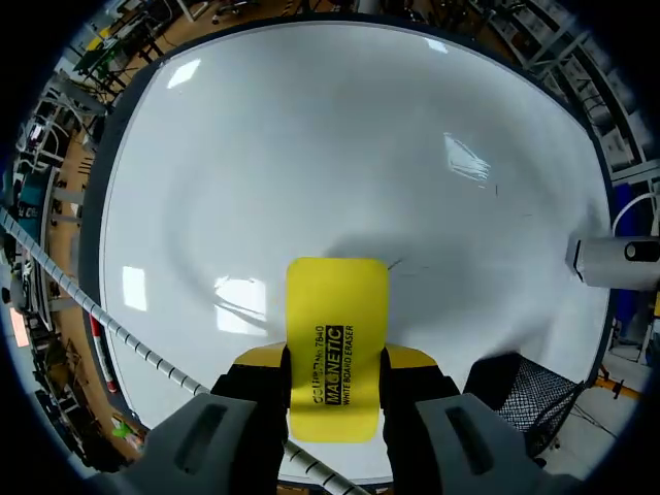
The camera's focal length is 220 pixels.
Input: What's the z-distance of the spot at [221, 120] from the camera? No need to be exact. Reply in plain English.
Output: The distance between the camera and the spot at [221, 120] comes out to 6 inches.
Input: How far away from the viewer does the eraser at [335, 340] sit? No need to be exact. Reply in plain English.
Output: Judging by eye, the eraser at [335, 340] is 3 inches from the camera.
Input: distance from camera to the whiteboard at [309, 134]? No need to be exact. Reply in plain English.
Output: Looking through the camera, the whiteboard at [309, 134] is about 6 inches away.
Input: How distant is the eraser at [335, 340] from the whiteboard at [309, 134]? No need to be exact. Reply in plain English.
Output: distance from the whiteboard at [309, 134] to the eraser at [335, 340] is roughly 6 inches
